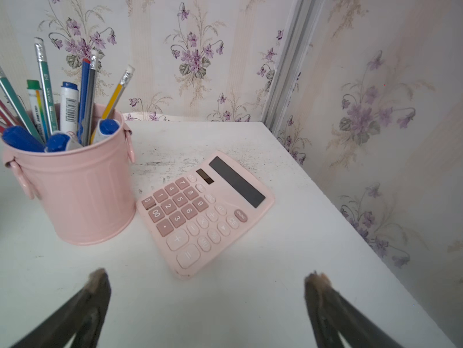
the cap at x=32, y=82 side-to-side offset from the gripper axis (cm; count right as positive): -17
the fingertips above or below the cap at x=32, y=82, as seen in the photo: below
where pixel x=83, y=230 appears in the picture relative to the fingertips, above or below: above
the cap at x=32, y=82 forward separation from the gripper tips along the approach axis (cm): 14
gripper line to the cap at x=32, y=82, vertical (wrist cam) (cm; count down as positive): -8
